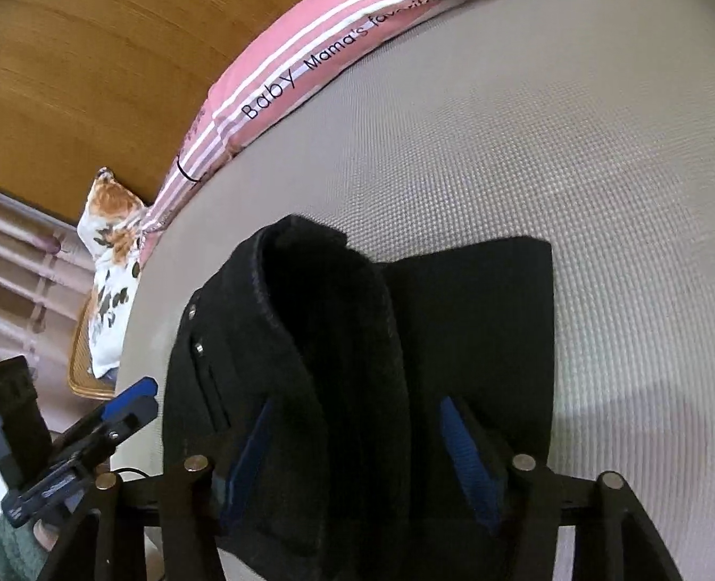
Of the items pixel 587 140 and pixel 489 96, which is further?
pixel 489 96

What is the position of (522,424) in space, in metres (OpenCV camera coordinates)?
(0.063, 0.050, 0.107)

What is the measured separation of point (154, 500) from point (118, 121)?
33.16 inches

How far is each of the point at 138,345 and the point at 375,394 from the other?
604 mm

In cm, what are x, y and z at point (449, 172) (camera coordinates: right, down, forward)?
(5.3, -7.0, 17.9)

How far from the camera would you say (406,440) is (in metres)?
0.129

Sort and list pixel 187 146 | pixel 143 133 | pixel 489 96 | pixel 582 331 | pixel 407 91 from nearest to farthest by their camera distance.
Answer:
pixel 582 331 → pixel 489 96 → pixel 407 91 → pixel 187 146 → pixel 143 133

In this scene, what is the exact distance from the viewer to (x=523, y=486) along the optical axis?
0.207ft

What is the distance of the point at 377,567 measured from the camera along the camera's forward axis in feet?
0.359

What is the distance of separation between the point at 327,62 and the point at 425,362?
0.343 m

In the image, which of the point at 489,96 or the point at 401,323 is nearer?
the point at 401,323

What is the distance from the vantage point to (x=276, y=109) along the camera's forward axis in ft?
1.213

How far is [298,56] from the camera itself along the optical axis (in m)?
0.303

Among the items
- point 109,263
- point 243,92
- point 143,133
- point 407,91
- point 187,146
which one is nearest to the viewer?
point 407,91

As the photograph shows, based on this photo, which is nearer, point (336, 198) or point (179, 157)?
point (336, 198)

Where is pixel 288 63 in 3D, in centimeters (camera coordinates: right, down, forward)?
(-7.9, -26.8, 31.2)

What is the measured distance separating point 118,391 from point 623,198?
34.14 inches

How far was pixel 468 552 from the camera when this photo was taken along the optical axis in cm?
9.6

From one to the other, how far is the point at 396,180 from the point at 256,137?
31.3 centimetres

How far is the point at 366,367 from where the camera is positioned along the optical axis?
0.141 metres

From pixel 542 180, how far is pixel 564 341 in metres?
0.080

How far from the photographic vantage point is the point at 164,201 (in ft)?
1.840

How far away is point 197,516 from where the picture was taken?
0.177 feet
